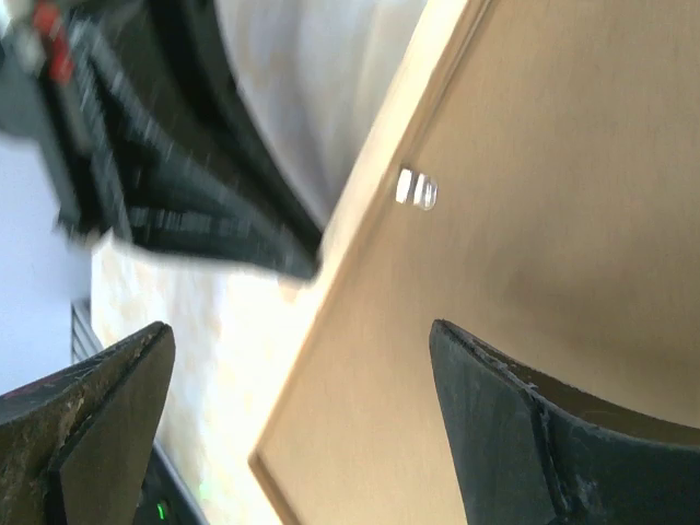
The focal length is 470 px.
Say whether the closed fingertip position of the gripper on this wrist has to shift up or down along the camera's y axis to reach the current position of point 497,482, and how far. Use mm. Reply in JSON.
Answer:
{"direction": "down", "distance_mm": 25}

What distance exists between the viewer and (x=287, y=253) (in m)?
0.195

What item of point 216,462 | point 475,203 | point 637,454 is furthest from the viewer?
point 216,462

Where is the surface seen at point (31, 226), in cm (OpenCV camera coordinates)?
(-35.4, -4.0, 49.5)

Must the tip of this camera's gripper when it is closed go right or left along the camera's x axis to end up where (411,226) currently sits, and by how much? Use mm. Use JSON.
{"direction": "right", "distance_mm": 38}

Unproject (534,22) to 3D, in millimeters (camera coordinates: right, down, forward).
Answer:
(54, -71, 143)

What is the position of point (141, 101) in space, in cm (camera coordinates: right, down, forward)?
(-6.6, -5.1, 14.5)

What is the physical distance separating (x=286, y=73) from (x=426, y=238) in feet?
0.383

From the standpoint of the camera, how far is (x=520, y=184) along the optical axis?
0.153 m

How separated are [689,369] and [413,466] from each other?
0.107m

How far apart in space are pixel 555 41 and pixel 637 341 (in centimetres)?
8.9

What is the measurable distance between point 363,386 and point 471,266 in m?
0.077

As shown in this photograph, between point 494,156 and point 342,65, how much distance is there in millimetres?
86

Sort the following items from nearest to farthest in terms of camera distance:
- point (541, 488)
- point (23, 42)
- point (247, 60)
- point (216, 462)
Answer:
point (541, 488) → point (23, 42) → point (247, 60) → point (216, 462)

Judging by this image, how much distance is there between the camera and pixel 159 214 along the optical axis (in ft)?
0.624

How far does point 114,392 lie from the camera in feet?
0.323

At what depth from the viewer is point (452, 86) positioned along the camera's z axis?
0.161 meters

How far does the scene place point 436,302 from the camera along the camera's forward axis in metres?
0.178

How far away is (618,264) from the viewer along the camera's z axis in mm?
137

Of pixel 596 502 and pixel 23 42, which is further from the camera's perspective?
pixel 23 42

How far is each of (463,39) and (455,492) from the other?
16.1 centimetres

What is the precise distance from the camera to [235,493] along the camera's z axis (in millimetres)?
326

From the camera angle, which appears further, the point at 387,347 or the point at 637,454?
the point at 387,347

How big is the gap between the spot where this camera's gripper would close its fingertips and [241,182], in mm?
65

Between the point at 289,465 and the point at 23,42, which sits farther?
the point at 289,465

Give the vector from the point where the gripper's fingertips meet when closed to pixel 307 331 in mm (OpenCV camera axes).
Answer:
(-5, 12, 77)

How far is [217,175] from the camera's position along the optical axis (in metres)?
0.169
